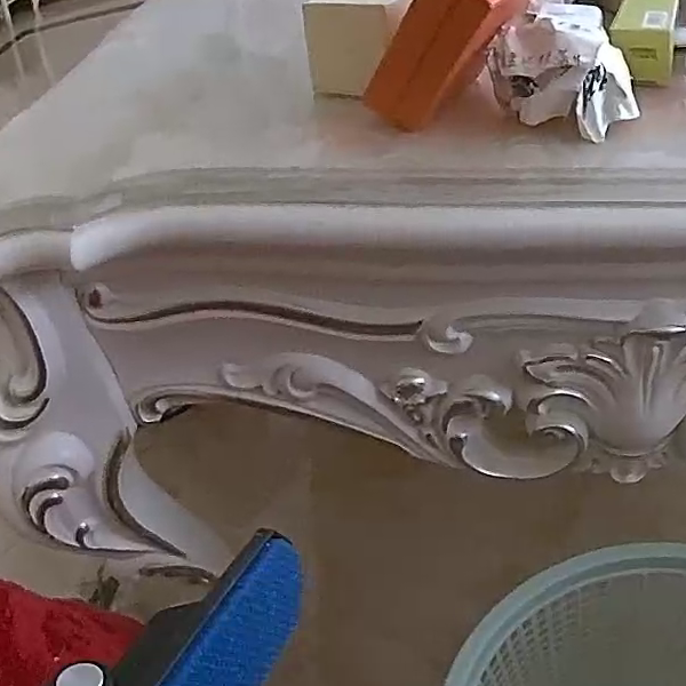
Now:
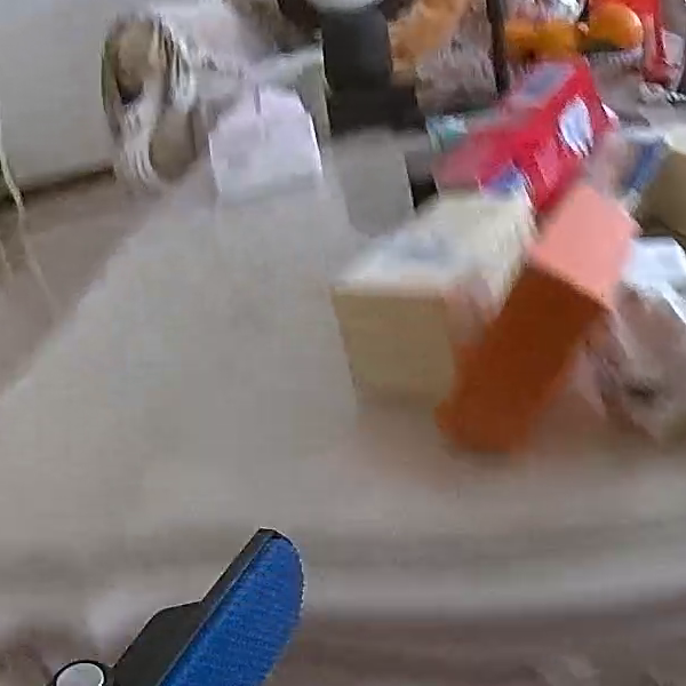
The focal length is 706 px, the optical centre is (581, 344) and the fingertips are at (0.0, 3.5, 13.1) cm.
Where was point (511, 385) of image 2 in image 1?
[421, 69]
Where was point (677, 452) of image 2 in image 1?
[544, 135]
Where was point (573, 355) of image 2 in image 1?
[473, 51]
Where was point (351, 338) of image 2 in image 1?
[313, 44]
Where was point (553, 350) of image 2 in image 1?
[455, 43]
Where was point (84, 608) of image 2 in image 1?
[70, 239]
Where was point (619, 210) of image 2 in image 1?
out of view
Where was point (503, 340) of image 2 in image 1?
[411, 28]
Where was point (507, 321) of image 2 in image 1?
[414, 12]
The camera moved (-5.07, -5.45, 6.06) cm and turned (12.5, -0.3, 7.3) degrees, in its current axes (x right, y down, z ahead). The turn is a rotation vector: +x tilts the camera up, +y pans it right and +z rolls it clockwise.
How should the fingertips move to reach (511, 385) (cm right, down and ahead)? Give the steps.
In image 1: (421, 69)
Lens distortion: too large to triangulate
Depth: about 21.1 cm
Right of the camera = (x - centre x) * depth / focal length = (511 - 581) * 21.1 / 706 = -2.1 cm
Down from the camera = (y - centre y) * depth / focal length = (385 - 344) * 21.1 / 706 = 1.2 cm
From the fingertips = (right, down, depth) - fingertips = (-2.1, 1.2, 21.1) - (0.0, 3.5, 13.1) = (-2.1, -2.3, 8.0) cm
Would the fingertips close on that exact spot? no
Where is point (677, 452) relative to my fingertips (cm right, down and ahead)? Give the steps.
In image 1: (544, 135)
Lens distortion: small
Corrected for the turn = (544, 135) rotated by (-12.5, 0.3, -7.3) degrees = (533, 300)
Disparity in y = 300 - 452 = -152 px
Pixels from centre = 300 - 344 = -44 px
Depth = (focal length * move down - pixels from centre * move ahead) / disparity = (706 * (-5.45) - (-44) * 6.06) / (-152) = (-3847.7 - (-266.64)) / (-152) = -3581.06 / (-152) = 23.6 cm
Right of the camera = (x - centre x) * depth / focal length = (677 - 581) * 23.6 / 706 = 3.2 cm
Down from the camera = (y - centre y) * depth / focal length = (452 - 344) * 23.6 / 706 = 3.6 cm
From the fingertips = (right, down, depth) - fingertips = (3.2, 3.6, 23.6) - (0.0, 3.5, 13.1) = (3.2, 0.1, 10.5) cm
Would the fingertips close on that exact spot? no
